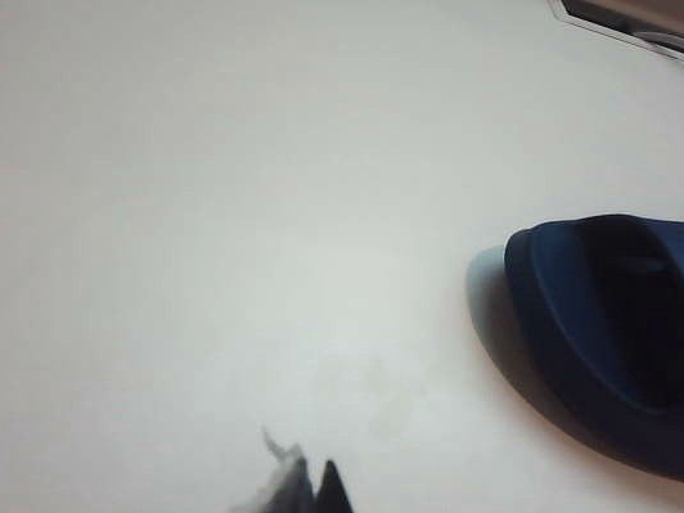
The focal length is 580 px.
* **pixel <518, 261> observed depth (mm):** 239
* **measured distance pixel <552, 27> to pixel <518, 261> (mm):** 340
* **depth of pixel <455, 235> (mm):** 283
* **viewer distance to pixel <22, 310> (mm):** 201
